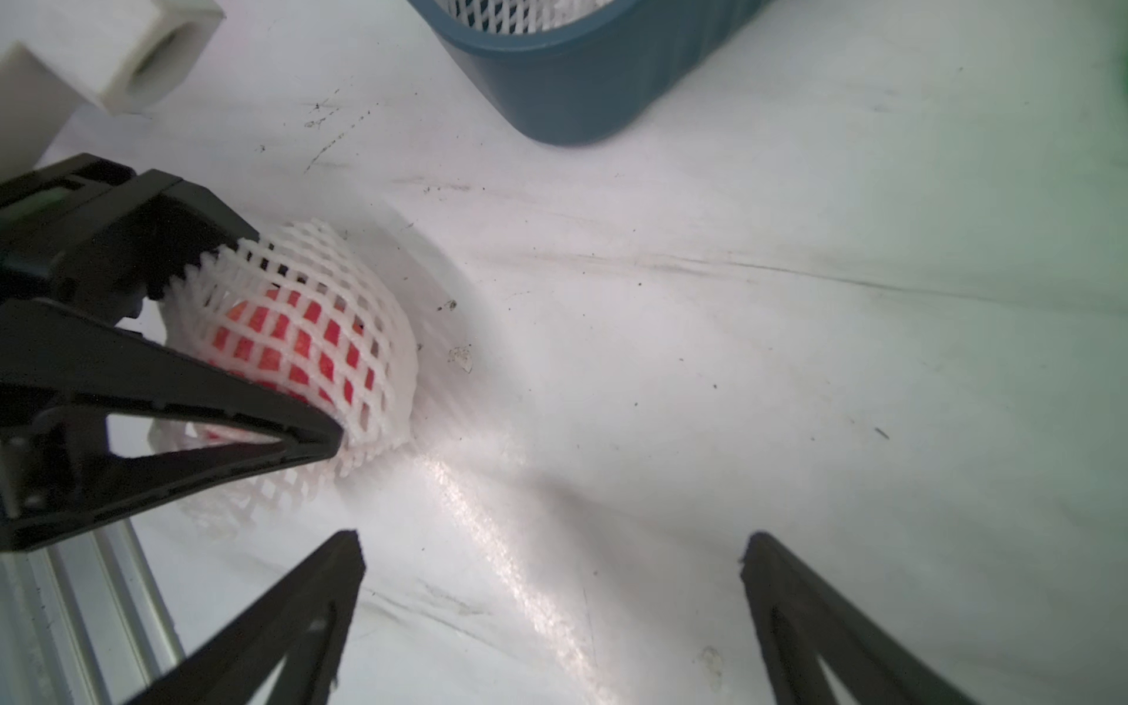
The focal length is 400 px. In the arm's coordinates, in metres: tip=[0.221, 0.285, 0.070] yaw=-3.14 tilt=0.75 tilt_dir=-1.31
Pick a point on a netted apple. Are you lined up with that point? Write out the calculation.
Netted apple: pixel (306, 341)
Spot straight below the gripper: (589, 523)
Gap right in the picture: about -0.082 m
Gap up in the picture: about 0.056 m
Picture right, in the arm's axes = (cos(yaw), sin(yaw)) = (cos(-3.14), sin(-3.14)) = (-1.000, -0.002)
Picture up, in the arm's axes = (-sin(yaw), cos(yaw)) = (0.002, -1.000)
Move = gap right * picture right + gap up * picture up = -0.082 * (-1.000, -0.002) + 0.056 * (0.002, -1.000) = (0.082, -0.056) m
New position = tip + move = (0.221, 0.285) + (0.082, -0.056) = (0.303, 0.229) m
Distance to move = sqrt(0.082^2 + (-0.056)^2) = 0.099 m
Lined up (within 0.02 m)? 0.099 >= 0.02, so no
